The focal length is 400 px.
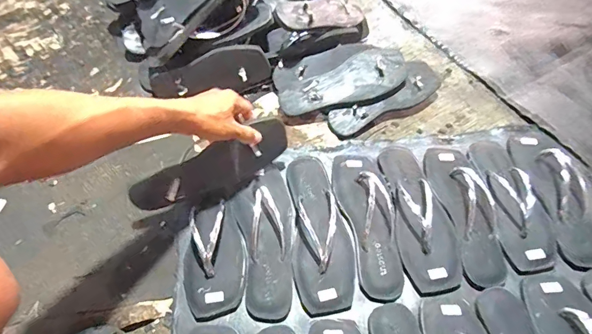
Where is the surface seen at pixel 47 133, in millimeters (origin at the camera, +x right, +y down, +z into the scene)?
(-213, -29, 340)

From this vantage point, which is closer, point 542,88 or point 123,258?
point 123,258

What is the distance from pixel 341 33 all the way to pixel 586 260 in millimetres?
554

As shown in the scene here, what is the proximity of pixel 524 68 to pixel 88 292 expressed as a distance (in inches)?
34.96

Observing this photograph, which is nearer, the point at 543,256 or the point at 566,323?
the point at 566,323

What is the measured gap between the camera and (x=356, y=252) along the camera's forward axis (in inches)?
23.20

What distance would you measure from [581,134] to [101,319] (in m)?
0.849

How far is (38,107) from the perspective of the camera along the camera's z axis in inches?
13.30

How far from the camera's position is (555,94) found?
768 mm

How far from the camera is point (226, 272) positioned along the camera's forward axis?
1.885ft

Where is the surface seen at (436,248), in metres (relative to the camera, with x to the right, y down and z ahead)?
(0.207, 0.120, 0.585)

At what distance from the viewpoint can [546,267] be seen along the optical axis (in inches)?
22.40

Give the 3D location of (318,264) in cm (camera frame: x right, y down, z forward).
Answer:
(3.2, 14.2, 57.6)

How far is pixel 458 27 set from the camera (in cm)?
88.0

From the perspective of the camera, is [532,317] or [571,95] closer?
[532,317]

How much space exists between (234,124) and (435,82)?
0.416 m

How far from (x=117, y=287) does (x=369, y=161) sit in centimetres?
44.4

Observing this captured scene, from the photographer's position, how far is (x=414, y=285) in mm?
558

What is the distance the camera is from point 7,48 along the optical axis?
2.967ft

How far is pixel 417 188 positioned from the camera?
63.5cm

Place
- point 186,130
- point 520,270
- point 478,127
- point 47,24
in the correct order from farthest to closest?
point 47,24 > point 478,127 > point 520,270 > point 186,130

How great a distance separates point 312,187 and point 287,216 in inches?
2.42

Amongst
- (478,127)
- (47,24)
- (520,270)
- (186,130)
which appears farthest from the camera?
(47,24)
